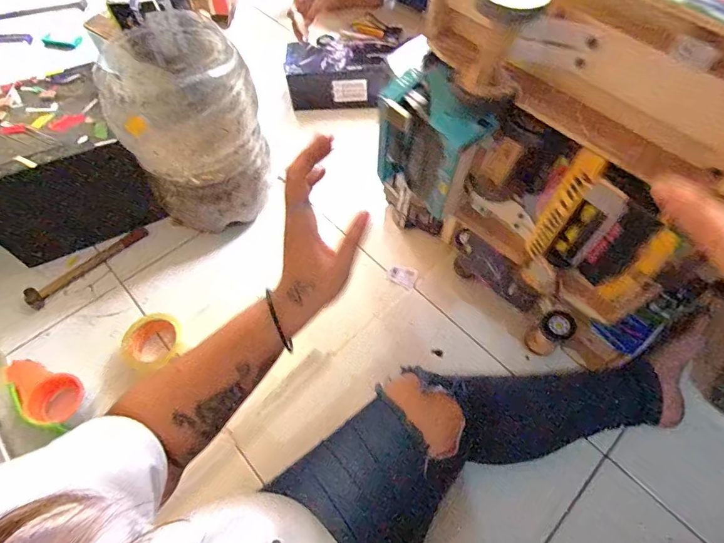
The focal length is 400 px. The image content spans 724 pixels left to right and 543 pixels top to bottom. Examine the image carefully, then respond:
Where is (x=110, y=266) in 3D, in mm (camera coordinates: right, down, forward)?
(-506, -9, 797)

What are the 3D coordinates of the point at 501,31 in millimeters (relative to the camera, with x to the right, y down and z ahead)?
(107, -184, 304)

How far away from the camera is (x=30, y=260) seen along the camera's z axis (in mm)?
806

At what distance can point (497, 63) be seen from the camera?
32.0 centimetres

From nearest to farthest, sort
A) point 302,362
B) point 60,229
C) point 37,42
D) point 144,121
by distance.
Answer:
point 144,121, point 302,362, point 60,229, point 37,42

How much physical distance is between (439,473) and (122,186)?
78.3 cm

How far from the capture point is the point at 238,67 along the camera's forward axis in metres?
0.633

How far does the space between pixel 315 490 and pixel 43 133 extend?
753 mm

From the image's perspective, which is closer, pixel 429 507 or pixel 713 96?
pixel 713 96

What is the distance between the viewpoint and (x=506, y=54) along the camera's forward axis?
31.9cm

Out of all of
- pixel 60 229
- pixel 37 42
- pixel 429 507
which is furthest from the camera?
pixel 37 42

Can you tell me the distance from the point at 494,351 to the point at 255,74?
1.209 metres

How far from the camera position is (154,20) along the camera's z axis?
0.683 m

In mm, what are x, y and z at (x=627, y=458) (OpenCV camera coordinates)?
(401, 282, 598)

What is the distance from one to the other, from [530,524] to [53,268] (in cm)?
96.1

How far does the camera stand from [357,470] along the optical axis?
46.5 centimetres

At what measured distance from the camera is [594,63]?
0.305m

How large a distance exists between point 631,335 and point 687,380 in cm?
12.0

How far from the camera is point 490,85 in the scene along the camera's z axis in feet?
1.081

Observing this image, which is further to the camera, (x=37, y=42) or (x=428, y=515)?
(x=37, y=42)

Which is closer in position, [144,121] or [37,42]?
[144,121]

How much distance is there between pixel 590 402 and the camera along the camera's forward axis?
59.4 cm

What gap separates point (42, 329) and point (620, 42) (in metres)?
0.944
